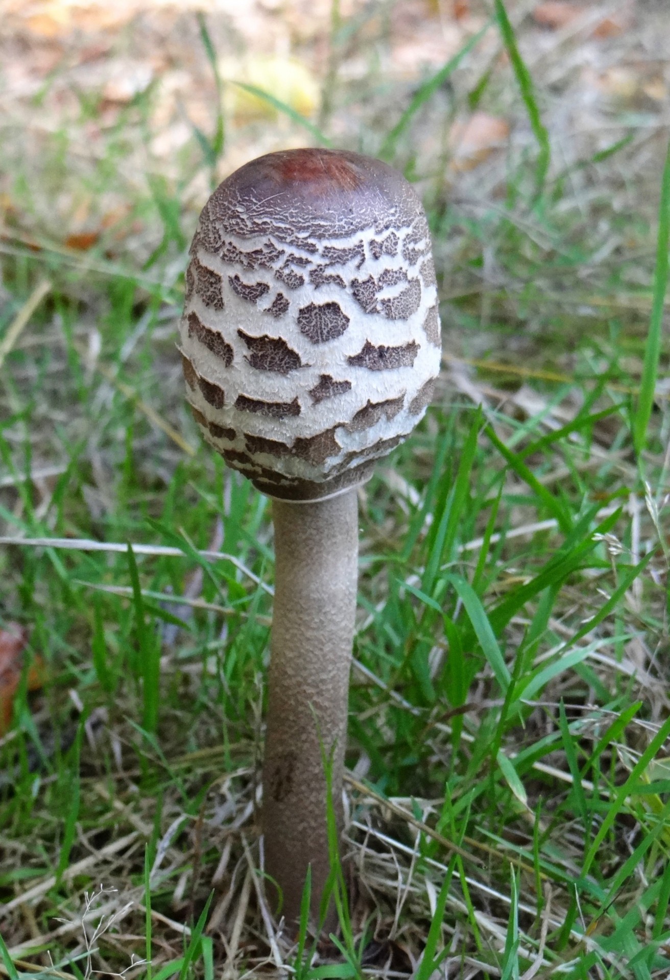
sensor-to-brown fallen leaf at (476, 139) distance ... 59 centimeters.
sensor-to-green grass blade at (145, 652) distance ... 32 centimeters.
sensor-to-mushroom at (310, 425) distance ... 26 centimeters.
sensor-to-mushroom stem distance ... 30 centimeters.
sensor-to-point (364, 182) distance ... 26 centimeters.
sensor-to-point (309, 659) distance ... 30 centimeters.
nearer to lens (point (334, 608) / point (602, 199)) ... Point (334, 608).
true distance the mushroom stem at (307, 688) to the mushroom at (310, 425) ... 7 centimeters.
